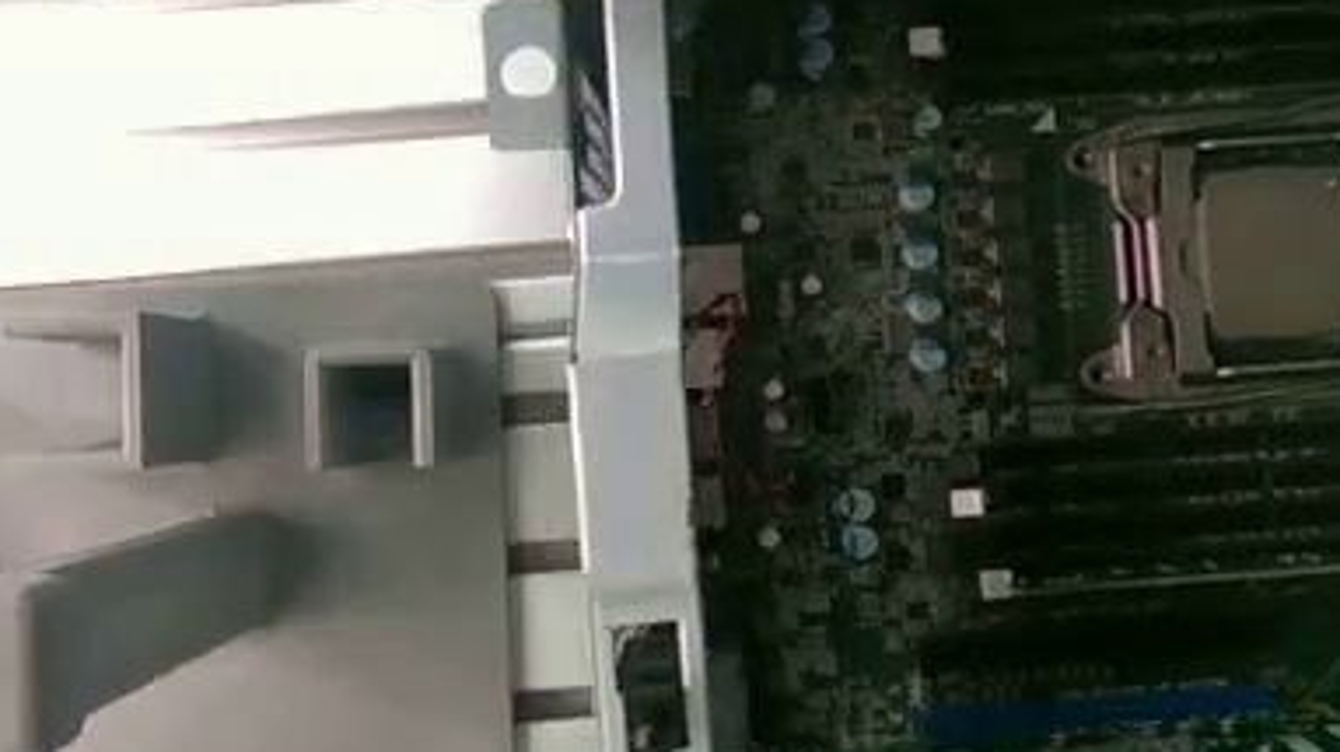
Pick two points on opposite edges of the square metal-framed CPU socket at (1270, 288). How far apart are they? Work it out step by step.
Physical span ≈ 7.3 cm
Edges: (1255, 109), (1279, 388)
Span in the image = √((1279 - 1255)² + (388 - 109)²) = 280 px
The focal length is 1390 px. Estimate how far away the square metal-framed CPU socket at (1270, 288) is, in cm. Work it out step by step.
Distance from the camera = focal length × physical span / span in the image = 1390 × 7.3 / 280 = 36.2 cm
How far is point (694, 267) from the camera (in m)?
0.331
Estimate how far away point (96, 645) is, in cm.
25.2
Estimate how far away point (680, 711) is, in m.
0.205
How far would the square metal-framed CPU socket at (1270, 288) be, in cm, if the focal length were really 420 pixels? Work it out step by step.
Distance from the camera = focal length × physical span / span in the image = 420 × 7.3 / 280 = 10.9 cm
